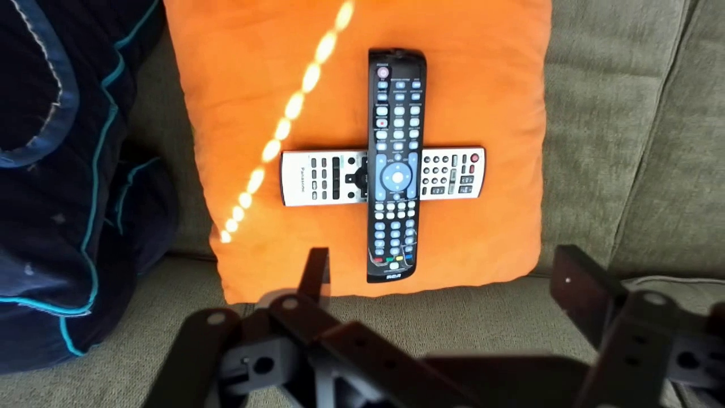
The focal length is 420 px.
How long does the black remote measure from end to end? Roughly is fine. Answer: It measures roughly 20 cm.
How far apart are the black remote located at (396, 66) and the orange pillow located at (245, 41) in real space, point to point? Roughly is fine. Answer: About 14 cm apart.
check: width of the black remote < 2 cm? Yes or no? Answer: No
